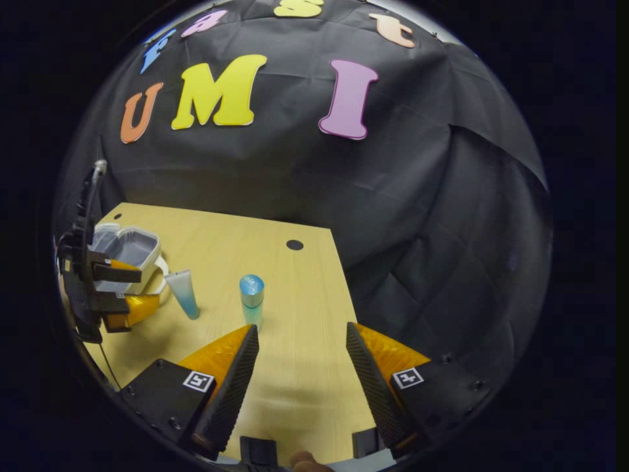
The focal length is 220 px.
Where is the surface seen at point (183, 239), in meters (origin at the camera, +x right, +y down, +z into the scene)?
(-0.403, 0.003, 0.579)

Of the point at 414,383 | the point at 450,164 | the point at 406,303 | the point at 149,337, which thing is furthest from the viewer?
the point at 406,303

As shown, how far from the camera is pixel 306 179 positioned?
0.717 meters

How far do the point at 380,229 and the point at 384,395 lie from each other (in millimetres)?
851

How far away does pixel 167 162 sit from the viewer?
620 mm

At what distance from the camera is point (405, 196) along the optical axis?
2.584 ft

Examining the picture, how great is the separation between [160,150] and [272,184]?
0.470 meters

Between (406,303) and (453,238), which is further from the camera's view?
(406,303)

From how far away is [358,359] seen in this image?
108 millimetres

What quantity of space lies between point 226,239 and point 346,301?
415mm

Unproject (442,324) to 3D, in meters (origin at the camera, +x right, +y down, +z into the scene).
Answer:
(0.570, 0.412, 0.739)

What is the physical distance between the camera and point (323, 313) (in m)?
0.465

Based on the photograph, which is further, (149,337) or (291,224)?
(291,224)

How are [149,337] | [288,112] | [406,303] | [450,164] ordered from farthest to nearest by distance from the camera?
[406,303] > [450,164] > [288,112] > [149,337]

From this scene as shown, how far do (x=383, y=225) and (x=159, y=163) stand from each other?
93.6cm

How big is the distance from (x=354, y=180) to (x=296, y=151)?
23.0cm

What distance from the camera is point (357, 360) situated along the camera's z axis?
0.360 ft

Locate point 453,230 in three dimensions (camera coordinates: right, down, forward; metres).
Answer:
(0.558, -0.040, 0.733)

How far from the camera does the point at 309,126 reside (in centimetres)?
60.1

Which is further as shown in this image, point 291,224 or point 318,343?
point 291,224

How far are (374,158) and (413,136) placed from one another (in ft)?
0.623

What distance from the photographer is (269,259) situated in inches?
23.42

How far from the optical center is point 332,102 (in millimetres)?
553
